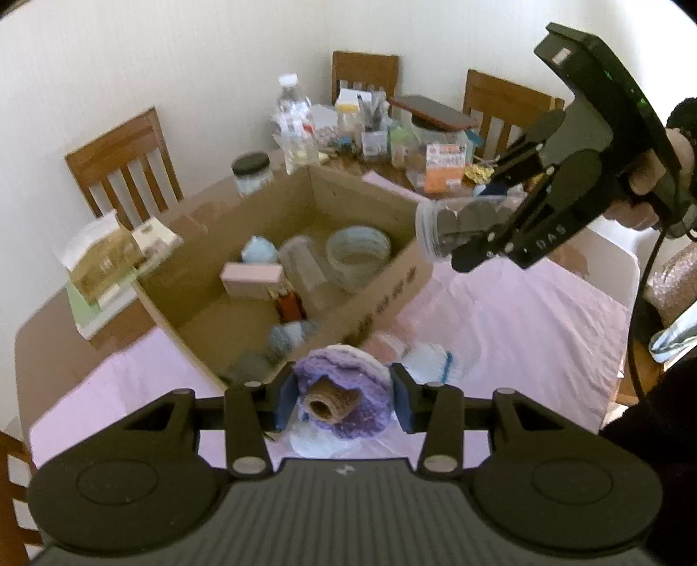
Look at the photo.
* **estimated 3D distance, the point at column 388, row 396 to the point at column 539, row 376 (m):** 0.282
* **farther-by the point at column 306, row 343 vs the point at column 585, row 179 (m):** 0.115
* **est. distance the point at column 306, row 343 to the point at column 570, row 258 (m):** 0.445
